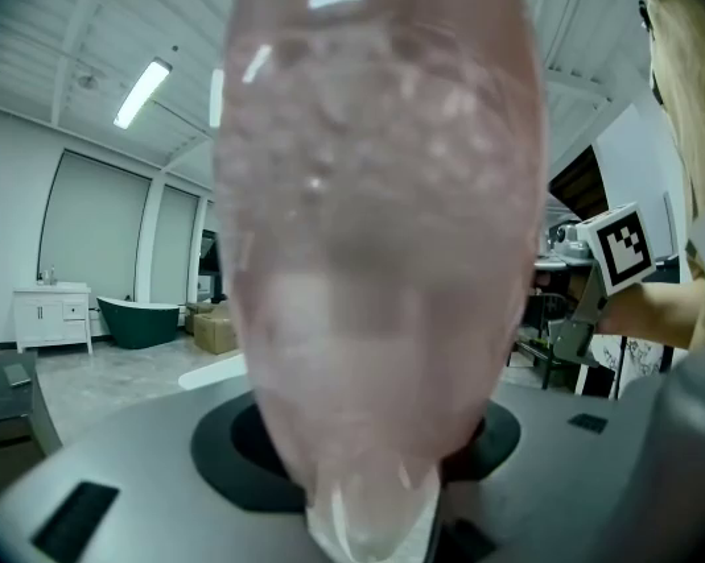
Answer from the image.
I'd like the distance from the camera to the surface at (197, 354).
2.22 m.
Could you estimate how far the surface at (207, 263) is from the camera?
3.61 m.
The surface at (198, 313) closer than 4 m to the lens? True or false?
True.
